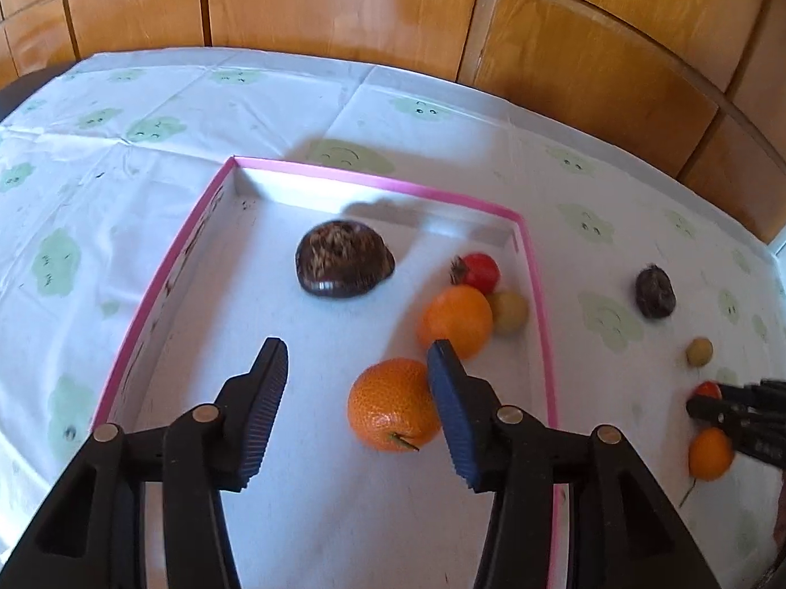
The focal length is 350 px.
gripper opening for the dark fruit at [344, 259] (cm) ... 5.0
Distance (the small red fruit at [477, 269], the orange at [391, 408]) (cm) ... 9.3
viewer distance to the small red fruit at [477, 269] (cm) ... 17.7
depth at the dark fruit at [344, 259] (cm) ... 16.7
